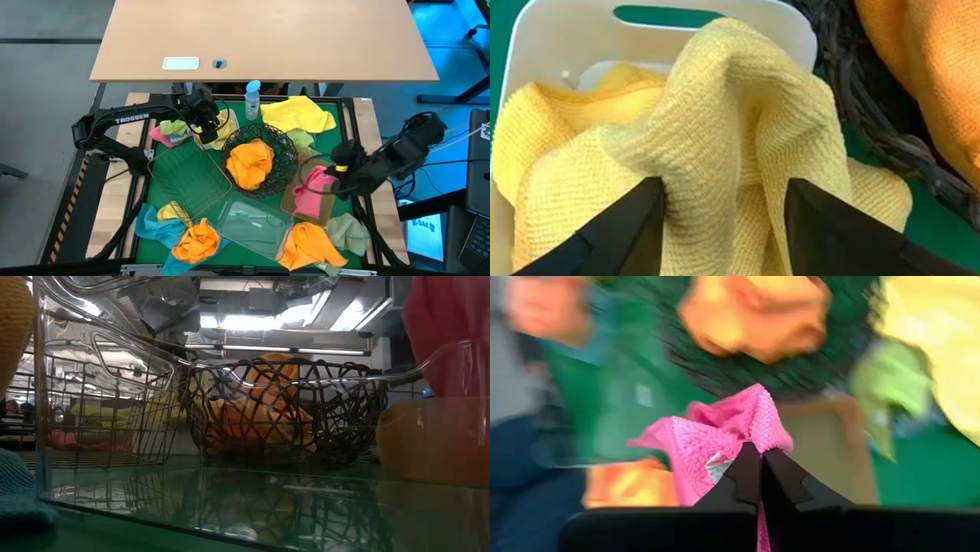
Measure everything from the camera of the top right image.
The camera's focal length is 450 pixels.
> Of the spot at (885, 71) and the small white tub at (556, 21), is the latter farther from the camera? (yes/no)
No.
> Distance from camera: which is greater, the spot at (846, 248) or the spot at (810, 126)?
The spot at (810, 126).
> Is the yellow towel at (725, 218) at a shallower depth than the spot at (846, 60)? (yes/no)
Yes.
